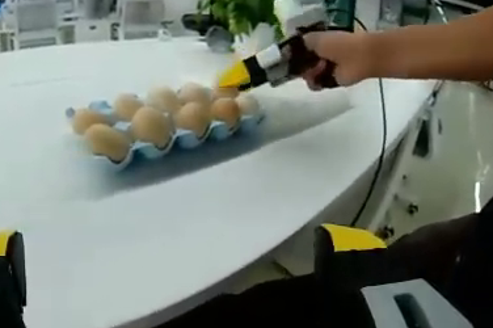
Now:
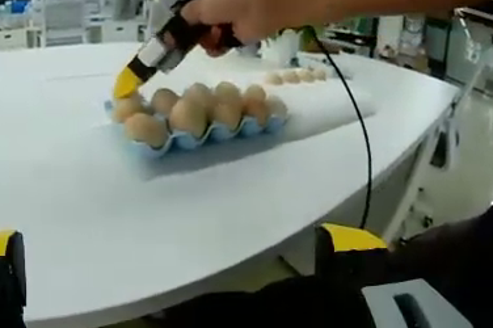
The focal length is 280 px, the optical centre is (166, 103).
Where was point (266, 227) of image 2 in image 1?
[239, 242]
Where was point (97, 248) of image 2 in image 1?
[59, 272]
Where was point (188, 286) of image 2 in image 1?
[155, 311]
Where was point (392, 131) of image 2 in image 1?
[373, 127]
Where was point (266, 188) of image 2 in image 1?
[239, 197]
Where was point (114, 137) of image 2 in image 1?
[81, 148]
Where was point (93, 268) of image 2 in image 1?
[55, 293]
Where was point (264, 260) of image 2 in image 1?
[238, 277]
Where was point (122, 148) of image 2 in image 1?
[86, 159]
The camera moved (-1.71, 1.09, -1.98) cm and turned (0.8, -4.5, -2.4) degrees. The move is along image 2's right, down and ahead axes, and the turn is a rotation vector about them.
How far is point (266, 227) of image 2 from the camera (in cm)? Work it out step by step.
Same point in image 1: (239, 242)
Lens distortion: too large to triangulate
Depth by eye: about 21.8 cm
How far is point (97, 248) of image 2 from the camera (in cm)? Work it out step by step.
Same point in image 1: (59, 272)
Lens distortion: too large to triangulate
Depth by eye: about 19.2 cm
